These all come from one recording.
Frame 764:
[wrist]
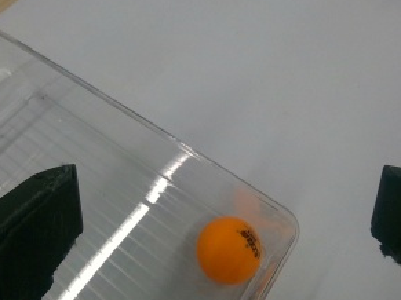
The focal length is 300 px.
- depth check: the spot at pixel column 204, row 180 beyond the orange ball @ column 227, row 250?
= Yes
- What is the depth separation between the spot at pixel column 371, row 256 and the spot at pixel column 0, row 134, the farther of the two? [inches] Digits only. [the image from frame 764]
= 2.6
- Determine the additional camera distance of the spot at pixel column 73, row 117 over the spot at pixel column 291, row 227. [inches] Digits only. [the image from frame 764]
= 5.2
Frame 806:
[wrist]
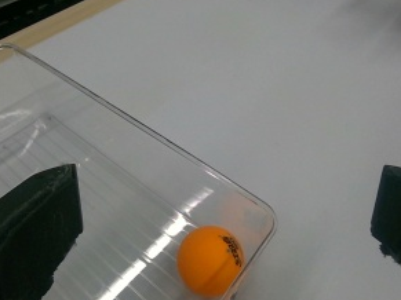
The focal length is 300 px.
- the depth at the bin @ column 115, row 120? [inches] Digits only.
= 8.1
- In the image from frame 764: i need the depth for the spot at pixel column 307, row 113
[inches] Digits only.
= 10.2
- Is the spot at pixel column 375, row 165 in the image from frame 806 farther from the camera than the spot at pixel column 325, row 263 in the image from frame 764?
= Yes
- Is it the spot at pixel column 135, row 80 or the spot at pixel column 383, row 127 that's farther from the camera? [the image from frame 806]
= spot at pixel column 135, row 80
